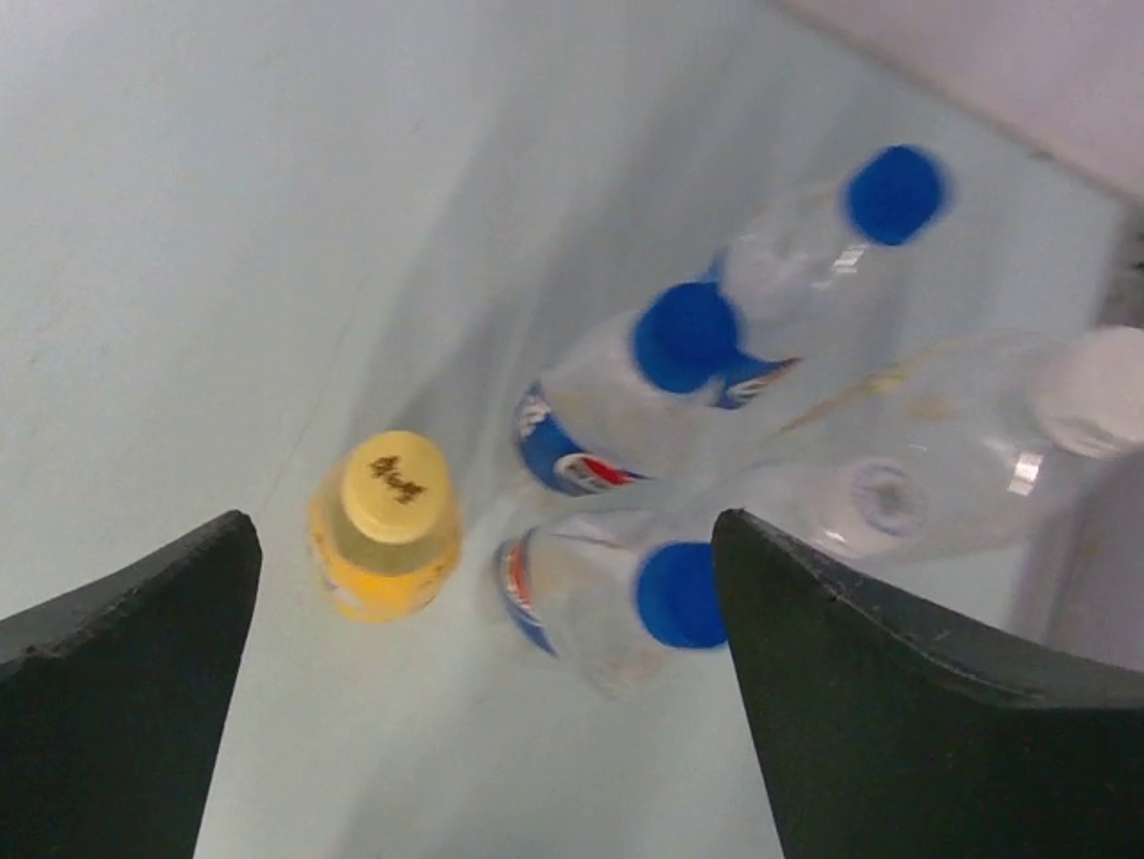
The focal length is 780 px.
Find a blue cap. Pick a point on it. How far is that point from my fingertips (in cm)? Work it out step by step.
Where the fingertips would meet: pixel (481, 524), depth ≈ 14.9 cm
Blue cap: pixel (899, 187), depth ≈ 25.7 cm
Forward = object depth - fingertip depth = 25.7 - 14.9 = 10.8 cm
Right of the fingertips ≈ 13.9 cm
Down from the fingertips ≈ -10.0 cm
Straight-line distance = sqrt(forward^2 + right^2 + down^2) = sqrt(10.8^2 + 13.9^2 + (-10.0)^2) = 20.2 cm
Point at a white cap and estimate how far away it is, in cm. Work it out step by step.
Position in the image: (1114, 395)
Opposite edges: (1097, 329), (1133, 451)
Span in pixels = sqrt((1133 - 1097)^2 + (451 - 329)^2) = 127 px
Actual span ≈ 4.1 cm
Distance = focal length * actual span / span in pixels = 780 * 4.1 / 127 = 25.2 cm
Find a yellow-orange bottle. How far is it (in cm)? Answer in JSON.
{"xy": [386, 524], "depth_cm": 21.8}
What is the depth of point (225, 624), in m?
0.131
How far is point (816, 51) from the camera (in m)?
0.566
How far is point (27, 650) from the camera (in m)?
0.084
